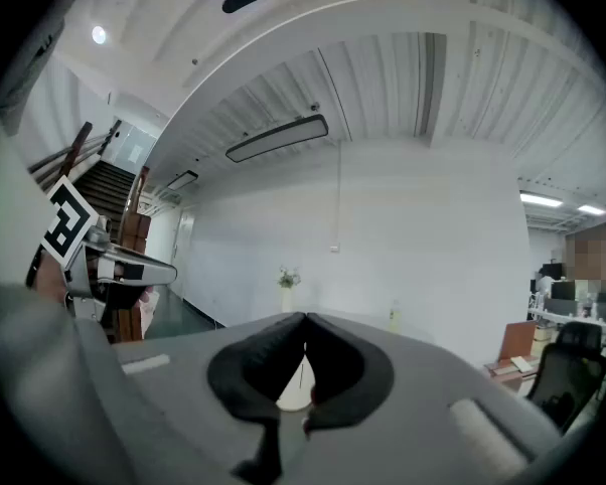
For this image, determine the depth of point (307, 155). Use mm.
about 1762mm
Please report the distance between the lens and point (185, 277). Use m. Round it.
about 2.66m
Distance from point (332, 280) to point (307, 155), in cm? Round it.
about 152cm
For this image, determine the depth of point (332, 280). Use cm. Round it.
about 136cm
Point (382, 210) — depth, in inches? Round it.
about 50in
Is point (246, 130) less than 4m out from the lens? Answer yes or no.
yes
